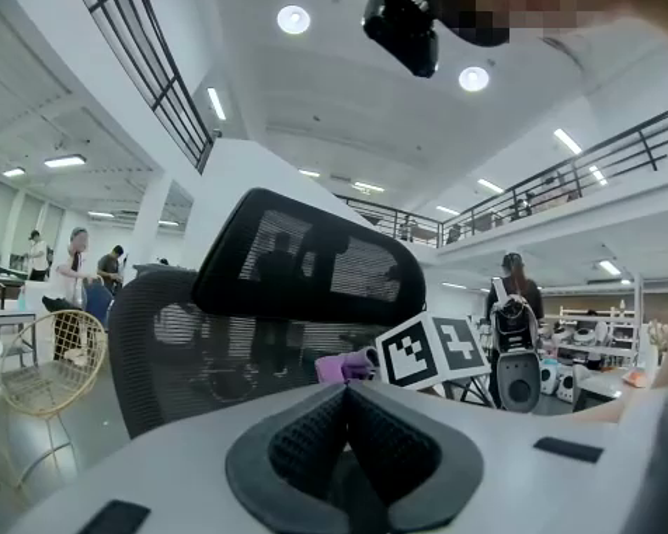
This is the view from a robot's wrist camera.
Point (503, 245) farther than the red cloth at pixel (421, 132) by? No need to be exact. I can't spot any red cloth.
What's the distance to point (432, 205) from the camera position? No need to be exact. Point (432, 205) sits about 7.6m away.
Calculate the distance from point (208, 119) to point (511, 117). No need to be exact. 7.4m or so.
